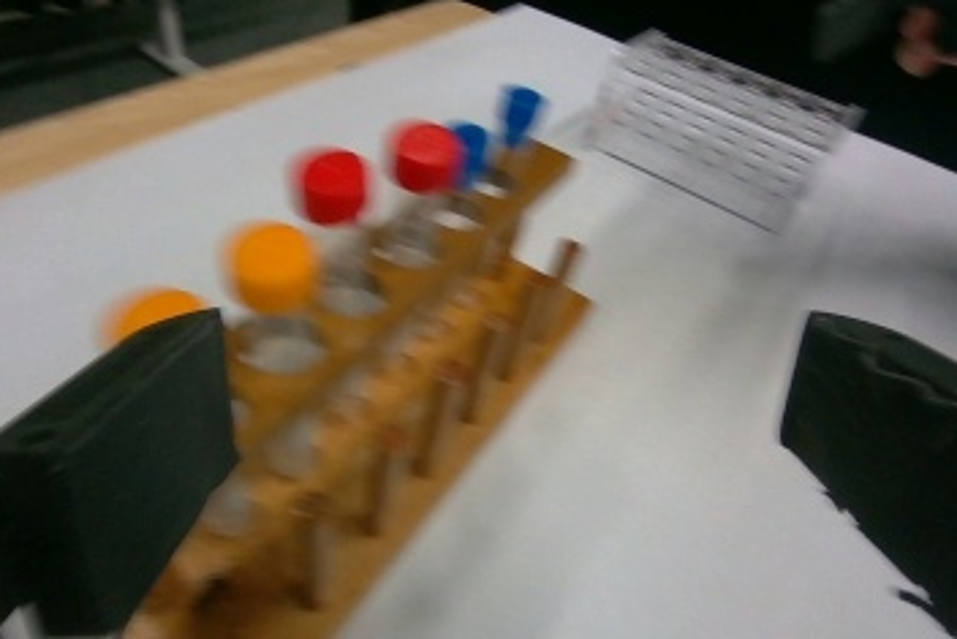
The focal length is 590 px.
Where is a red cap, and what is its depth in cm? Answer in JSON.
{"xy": [428, 150], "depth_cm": 16.5}
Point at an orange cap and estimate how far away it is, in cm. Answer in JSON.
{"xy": [273, 265], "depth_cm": 13.6}
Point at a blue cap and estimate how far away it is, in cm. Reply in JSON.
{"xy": [520, 107], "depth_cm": 22.0}
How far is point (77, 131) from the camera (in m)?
0.411
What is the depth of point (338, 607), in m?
0.188
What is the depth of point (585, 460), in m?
0.257
